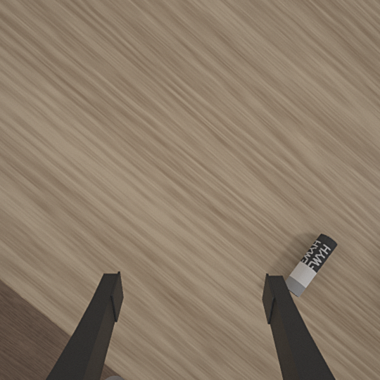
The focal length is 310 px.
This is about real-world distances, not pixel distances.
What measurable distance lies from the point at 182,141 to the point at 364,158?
0.485 feet

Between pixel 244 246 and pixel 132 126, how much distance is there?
0.126m

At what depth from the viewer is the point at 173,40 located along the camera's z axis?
24.1cm

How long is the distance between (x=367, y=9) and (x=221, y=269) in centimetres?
24.4

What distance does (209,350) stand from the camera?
23.5 centimetres

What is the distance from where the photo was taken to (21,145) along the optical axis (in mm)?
229

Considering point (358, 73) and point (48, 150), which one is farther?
point (358, 73)

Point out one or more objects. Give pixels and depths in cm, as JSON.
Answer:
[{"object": "battery", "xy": [310, 264], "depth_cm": 23.0}]

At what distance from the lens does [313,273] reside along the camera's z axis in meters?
0.230

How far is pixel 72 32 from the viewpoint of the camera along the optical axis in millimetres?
235

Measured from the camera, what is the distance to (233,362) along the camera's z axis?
0.776 ft

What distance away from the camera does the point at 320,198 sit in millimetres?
247

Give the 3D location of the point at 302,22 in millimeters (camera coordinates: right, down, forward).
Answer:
(91, -135, 251)

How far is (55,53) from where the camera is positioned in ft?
0.764

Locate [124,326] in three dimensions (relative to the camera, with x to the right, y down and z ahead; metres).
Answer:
(-0.048, 0.101, 0.230)

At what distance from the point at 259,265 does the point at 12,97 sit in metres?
0.223

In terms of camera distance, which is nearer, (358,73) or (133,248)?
(133,248)
